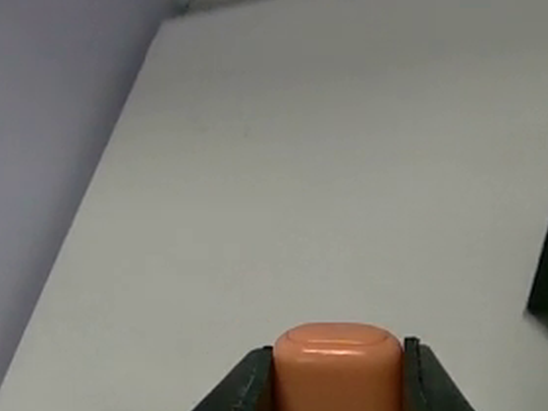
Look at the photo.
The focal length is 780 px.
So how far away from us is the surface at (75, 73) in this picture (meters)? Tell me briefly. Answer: From where the picture was taken, the surface at (75, 73) is about 0.742m away.
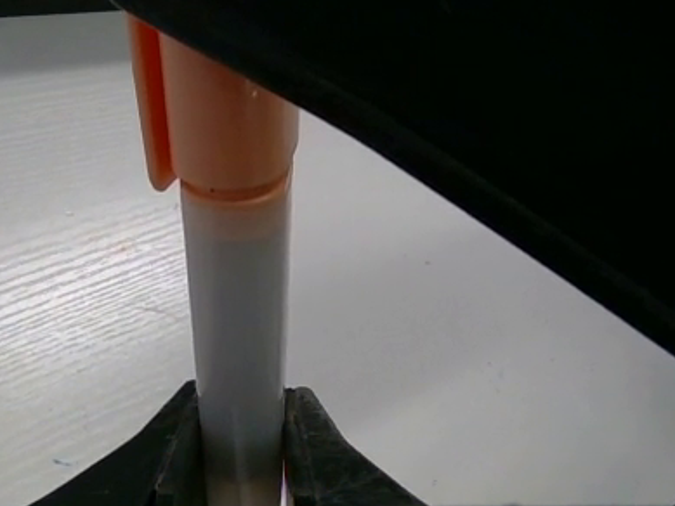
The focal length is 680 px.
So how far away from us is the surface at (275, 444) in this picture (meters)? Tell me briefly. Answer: From where the picture was taken, the surface at (275, 444) is about 0.103m away.
